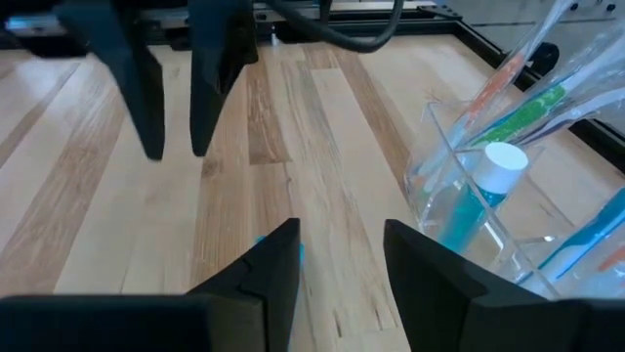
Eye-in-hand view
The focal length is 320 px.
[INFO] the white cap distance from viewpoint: 6.7 in
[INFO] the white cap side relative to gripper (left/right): Right
